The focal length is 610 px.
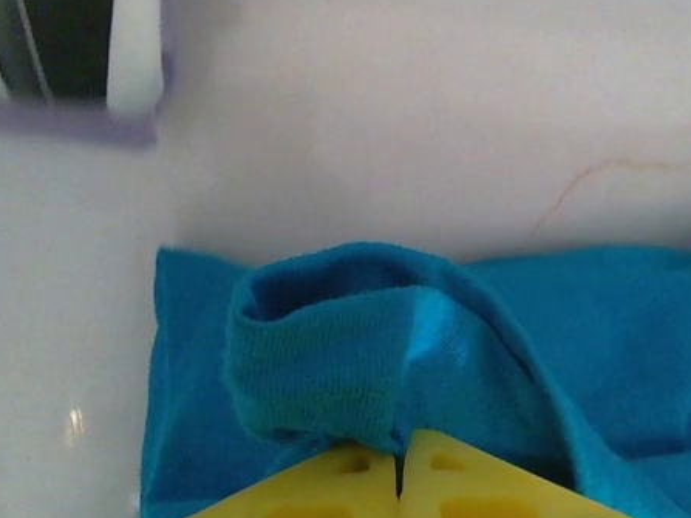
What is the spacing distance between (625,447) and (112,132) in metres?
0.173

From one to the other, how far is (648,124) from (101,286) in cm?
17.7

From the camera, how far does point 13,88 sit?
10.7cm

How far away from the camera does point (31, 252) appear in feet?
0.575

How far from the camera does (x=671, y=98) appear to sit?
0.190 metres

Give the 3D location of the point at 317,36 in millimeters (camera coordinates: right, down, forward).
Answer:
(-8, -63, 172)

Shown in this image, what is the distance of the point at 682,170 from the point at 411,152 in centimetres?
9.5

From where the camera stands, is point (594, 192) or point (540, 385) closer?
point (540, 385)

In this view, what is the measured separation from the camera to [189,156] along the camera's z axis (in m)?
0.175

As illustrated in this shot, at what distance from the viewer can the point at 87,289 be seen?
0.589 feet

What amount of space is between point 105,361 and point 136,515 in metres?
0.052

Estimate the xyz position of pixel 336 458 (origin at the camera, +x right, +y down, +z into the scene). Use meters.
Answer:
(-0.001, 0.027, 0.082)

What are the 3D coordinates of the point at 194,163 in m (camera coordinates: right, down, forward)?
(-0.043, -0.027, 0.176)

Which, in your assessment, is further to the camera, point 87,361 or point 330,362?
point 87,361

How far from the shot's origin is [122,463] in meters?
0.192

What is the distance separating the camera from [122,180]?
6.85 inches

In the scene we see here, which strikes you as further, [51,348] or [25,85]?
[51,348]

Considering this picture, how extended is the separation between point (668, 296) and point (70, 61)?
174 millimetres

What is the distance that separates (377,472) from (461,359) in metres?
0.027

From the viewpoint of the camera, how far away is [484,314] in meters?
0.102

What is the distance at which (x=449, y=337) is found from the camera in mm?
97
